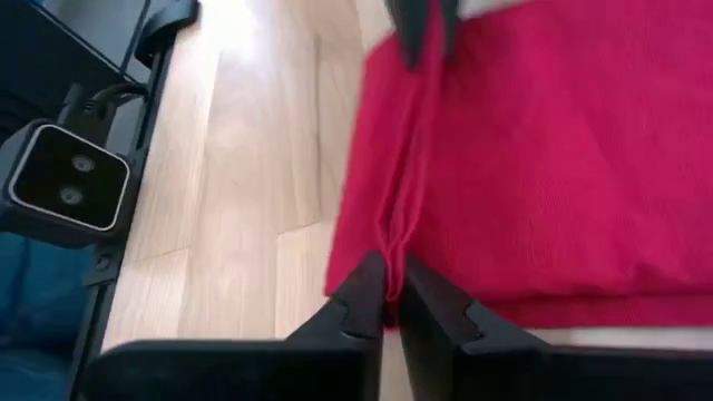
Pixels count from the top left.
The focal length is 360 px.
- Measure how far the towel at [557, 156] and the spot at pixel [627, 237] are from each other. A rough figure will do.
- 3 centimetres
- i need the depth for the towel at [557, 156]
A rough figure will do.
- 11 centimetres
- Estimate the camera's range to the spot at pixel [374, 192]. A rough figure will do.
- 12 centimetres
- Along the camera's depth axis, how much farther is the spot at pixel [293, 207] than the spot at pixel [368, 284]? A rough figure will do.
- 7 centimetres
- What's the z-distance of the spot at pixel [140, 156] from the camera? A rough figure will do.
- 20 centimetres
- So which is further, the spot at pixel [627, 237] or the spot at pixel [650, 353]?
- the spot at pixel [627, 237]
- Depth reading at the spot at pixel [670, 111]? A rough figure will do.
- 10 centimetres
